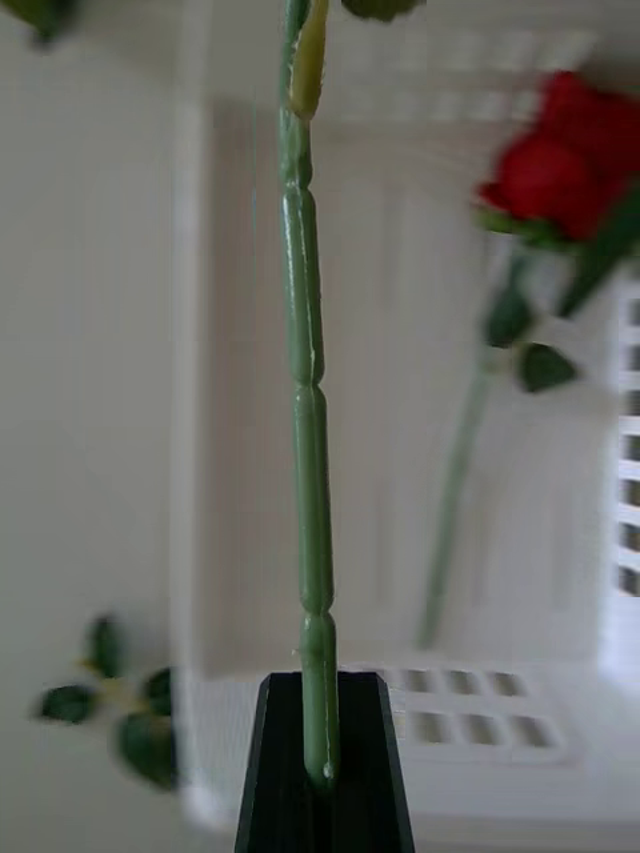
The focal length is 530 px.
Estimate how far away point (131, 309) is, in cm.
32.1
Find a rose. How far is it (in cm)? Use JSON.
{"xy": [579, 152], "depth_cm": 24.4}
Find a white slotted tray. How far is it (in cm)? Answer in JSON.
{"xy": [536, 576], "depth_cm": 31.5}
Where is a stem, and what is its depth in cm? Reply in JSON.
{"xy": [479, 392], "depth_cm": 31.1}
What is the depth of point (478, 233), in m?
0.31
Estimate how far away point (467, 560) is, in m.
0.32
